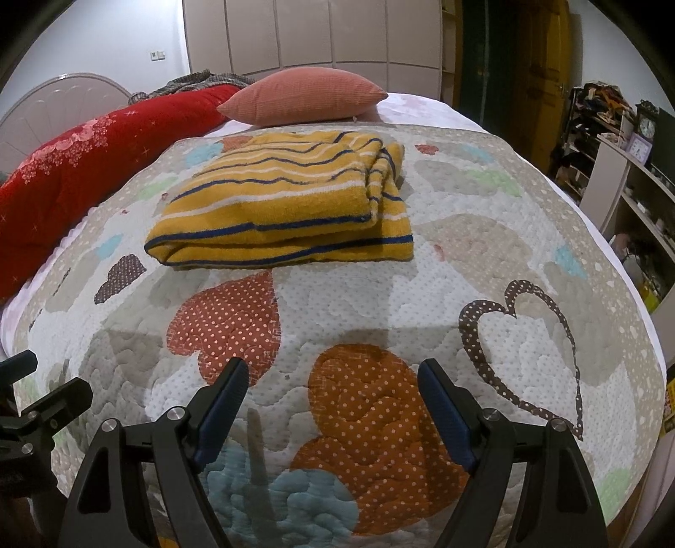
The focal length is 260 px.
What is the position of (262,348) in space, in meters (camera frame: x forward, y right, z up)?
(0.150, -0.043, -0.035)

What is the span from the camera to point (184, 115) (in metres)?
0.55

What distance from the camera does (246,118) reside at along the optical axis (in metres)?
0.54

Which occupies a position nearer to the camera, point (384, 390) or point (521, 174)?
point (384, 390)

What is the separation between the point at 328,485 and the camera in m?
0.10

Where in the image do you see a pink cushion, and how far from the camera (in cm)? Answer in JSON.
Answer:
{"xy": [303, 96], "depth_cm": 49.1}

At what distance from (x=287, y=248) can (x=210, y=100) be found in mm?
929

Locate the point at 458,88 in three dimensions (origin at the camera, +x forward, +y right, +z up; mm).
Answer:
(1844, 1310, 2104)

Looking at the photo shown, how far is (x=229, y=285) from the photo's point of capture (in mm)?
188

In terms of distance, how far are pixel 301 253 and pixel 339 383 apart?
0.317 ft

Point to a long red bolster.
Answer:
[84,155]

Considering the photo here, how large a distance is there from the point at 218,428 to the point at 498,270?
21.8 centimetres

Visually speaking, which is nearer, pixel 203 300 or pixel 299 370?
pixel 299 370

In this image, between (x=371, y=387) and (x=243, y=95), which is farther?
(x=243, y=95)

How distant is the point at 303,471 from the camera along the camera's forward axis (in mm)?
108

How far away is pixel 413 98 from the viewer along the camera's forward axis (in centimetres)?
90.0

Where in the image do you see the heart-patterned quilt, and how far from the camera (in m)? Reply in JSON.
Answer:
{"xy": [422, 270], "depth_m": 0.191}

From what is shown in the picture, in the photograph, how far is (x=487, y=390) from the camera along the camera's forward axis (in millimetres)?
124

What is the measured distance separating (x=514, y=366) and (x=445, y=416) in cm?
8.6

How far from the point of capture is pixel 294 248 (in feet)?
0.61
